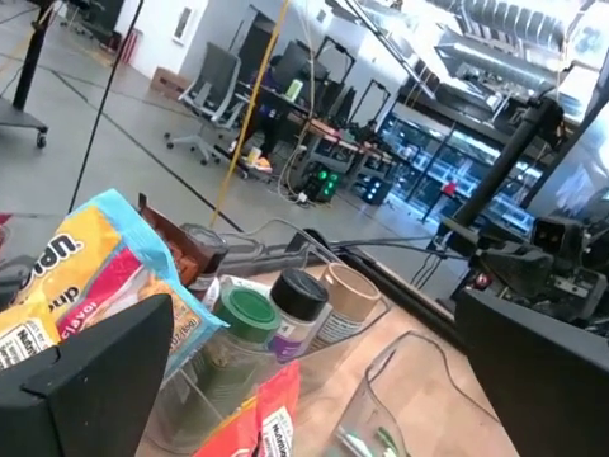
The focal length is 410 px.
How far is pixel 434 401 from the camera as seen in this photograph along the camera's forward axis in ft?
1.713

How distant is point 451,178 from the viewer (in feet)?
16.450

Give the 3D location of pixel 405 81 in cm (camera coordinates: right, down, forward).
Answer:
(120.0, -175.8, 504.2)

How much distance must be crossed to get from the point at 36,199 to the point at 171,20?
382.3 centimetres

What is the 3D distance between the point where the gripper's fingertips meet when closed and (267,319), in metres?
0.160

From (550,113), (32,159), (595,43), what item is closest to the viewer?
(550,113)

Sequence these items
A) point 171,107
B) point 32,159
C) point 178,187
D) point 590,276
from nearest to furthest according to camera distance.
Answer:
1. point 590,276
2. point 32,159
3. point 178,187
4. point 171,107

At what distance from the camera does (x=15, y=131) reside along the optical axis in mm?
2566

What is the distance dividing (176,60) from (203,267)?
542.1cm

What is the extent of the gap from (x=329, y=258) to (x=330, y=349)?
35.9 cm

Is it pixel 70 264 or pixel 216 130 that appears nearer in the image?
pixel 70 264

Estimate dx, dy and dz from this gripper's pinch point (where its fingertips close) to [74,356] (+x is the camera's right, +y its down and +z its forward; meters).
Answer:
(-0.041, 0.002, -0.042)

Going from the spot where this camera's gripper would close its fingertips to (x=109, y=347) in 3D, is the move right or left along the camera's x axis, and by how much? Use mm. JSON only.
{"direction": "left", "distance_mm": 37}

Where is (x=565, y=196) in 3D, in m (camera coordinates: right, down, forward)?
(0.709, -0.088, 1.170)

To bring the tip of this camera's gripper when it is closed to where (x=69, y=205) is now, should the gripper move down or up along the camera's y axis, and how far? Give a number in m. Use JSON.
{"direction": "up", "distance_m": 0.148}

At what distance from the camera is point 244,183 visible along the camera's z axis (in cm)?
435.4

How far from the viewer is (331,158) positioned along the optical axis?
194.72 inches

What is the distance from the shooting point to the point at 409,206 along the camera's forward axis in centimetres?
515.2

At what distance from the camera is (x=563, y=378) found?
75 millimetres

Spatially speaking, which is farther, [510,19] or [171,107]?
[171,107]

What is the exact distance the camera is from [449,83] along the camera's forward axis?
5.009m

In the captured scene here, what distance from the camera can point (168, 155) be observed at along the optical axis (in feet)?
12.530

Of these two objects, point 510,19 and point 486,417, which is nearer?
point 486,417

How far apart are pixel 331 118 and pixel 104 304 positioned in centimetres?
501.3

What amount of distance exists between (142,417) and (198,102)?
13.920 feet

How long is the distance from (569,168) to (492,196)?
0.193m

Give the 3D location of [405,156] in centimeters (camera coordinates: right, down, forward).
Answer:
(121.7, -87.3, 512.2)
